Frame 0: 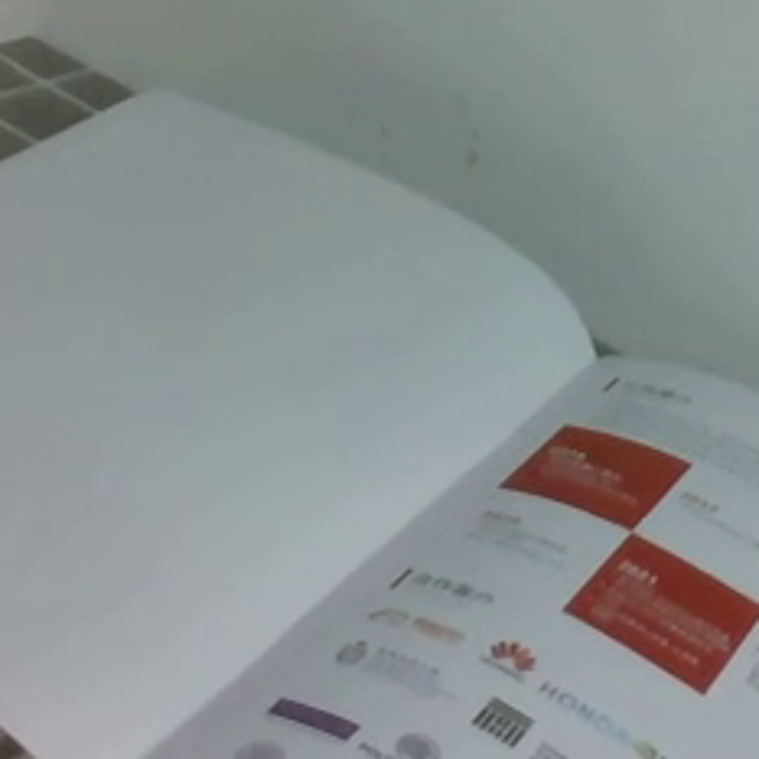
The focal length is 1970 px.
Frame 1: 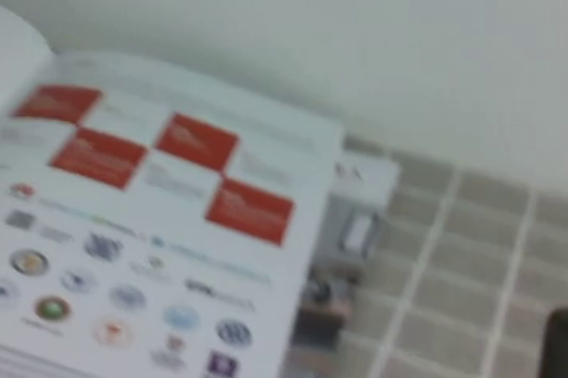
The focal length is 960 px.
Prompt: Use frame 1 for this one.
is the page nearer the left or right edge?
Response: Left

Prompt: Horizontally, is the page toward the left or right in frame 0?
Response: Right

